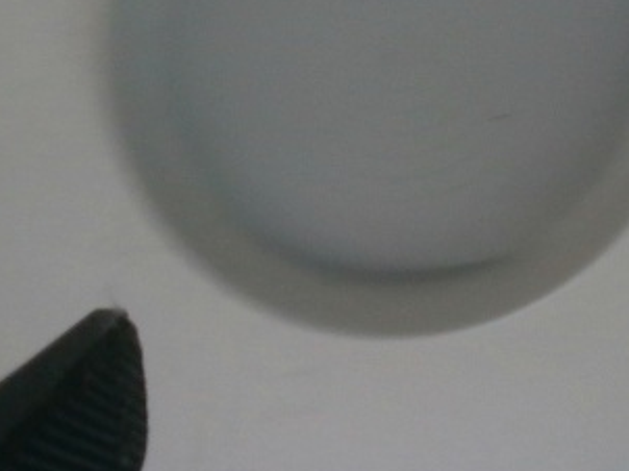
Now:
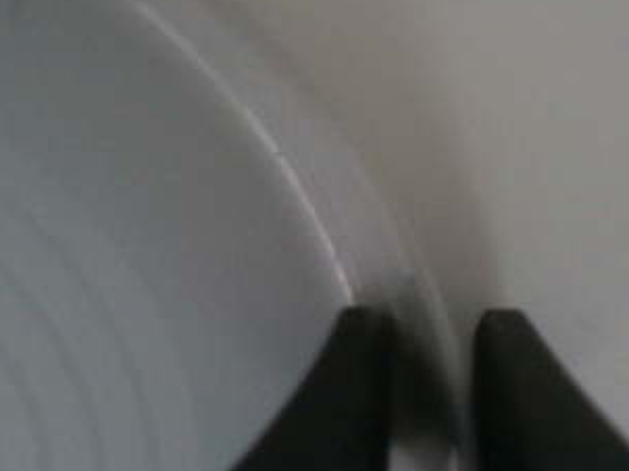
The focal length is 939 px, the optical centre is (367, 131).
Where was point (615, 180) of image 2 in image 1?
out of view
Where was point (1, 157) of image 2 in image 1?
out of view
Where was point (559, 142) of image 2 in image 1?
out of view
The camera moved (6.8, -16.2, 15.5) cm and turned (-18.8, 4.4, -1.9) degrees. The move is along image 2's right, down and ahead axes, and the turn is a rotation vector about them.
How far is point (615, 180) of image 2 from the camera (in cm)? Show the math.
In image 1: out of view, so can't triangulate
Depth by eye ≈ 11.2 cm
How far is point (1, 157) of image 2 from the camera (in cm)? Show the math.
In image 1: out of view, so can't triangulate
Depth by eye ≈ 11.0 cm
